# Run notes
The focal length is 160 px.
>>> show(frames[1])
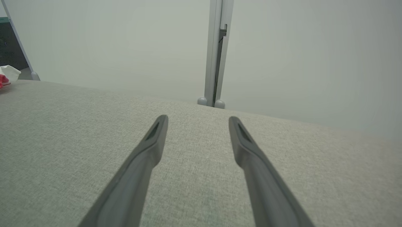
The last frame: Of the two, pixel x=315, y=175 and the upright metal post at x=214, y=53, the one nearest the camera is pixel x=315, y=175.
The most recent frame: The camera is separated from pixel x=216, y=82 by 58 cm.
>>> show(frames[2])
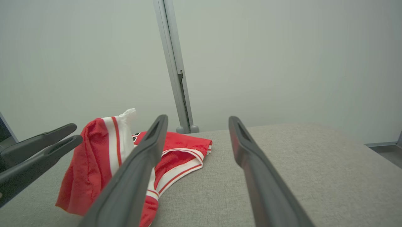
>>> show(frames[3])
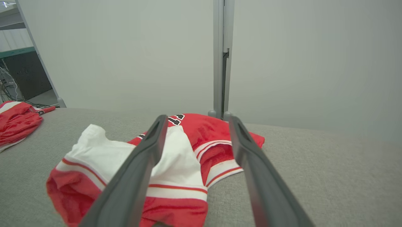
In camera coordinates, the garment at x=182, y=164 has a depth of 18 cm.
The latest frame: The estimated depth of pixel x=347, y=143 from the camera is 29 cm.
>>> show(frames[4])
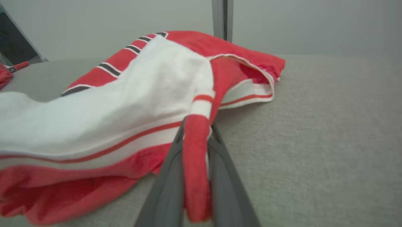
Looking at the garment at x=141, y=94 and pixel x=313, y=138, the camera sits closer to the garment at x=141, y=94.
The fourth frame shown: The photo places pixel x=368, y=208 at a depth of 9 cm.
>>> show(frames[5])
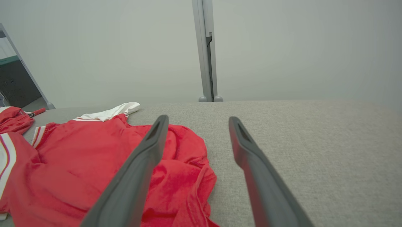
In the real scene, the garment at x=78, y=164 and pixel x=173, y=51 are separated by 50 cm, point to point.
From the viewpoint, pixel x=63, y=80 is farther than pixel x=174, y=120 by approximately 48 cm.
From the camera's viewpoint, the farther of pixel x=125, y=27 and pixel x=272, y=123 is pixel x=125, y=27.
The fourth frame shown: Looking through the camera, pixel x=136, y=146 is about 10 cm away.
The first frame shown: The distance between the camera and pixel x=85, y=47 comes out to 64 cm.
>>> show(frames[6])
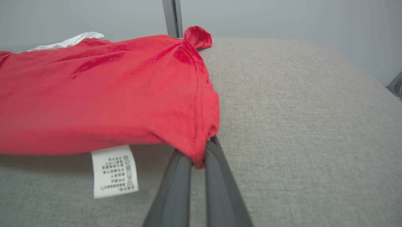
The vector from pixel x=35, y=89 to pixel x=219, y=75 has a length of 25 cm.
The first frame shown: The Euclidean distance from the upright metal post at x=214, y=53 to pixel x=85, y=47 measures 55 cm.
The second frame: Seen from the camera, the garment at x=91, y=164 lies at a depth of 17 cm.
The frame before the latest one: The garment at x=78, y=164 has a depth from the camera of 23 cm.
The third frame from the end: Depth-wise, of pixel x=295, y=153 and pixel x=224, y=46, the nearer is pixel x=295, y=153.
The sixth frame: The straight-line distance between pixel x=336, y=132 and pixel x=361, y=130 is 3 cm.
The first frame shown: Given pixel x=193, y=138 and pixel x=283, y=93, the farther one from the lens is pixel x=283, y=93.
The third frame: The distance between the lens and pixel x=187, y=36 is 57 cm.
